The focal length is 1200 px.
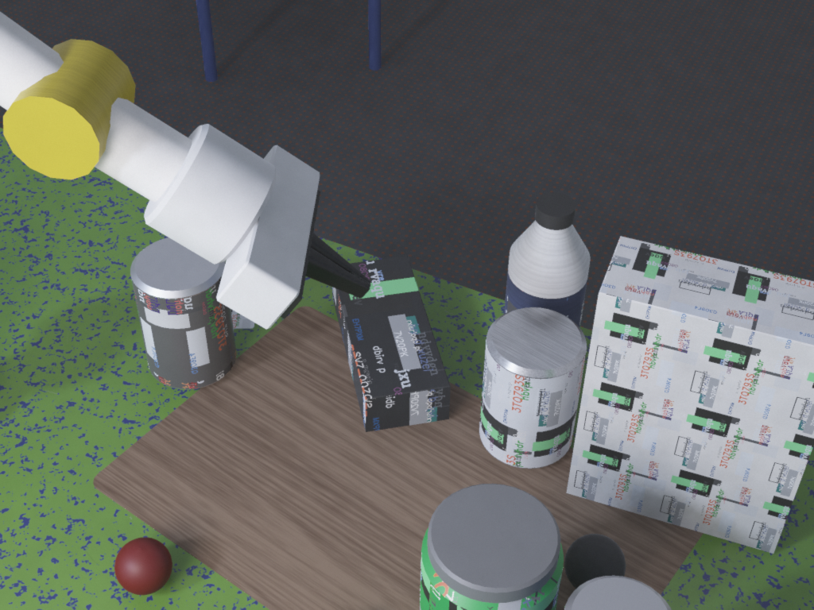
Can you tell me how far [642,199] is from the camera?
2446 mm

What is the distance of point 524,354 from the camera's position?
0.870 metres

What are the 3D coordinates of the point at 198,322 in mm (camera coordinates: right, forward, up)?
(-164, 940, -14)

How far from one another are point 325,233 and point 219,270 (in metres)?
1.425

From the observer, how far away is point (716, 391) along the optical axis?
2.602 ft

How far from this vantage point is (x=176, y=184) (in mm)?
707

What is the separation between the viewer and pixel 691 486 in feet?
2.825

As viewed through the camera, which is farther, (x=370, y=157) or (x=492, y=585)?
(x=370, y=157)

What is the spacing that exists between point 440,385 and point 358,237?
1424 millimetres

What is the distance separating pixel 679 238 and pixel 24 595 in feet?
5.724

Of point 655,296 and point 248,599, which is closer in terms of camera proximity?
point 655,296

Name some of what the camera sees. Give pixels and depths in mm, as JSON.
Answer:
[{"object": "jar", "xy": [491, 552], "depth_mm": 729}, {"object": "can", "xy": [531, 387], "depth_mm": 866}]

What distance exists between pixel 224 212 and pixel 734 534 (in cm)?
44.6

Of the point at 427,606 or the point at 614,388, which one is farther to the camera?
the point at 614,388

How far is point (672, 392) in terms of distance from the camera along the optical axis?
0.808 m

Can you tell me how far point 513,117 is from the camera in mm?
2660

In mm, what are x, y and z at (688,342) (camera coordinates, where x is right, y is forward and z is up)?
(182, 774, -24)

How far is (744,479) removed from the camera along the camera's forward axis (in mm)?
837
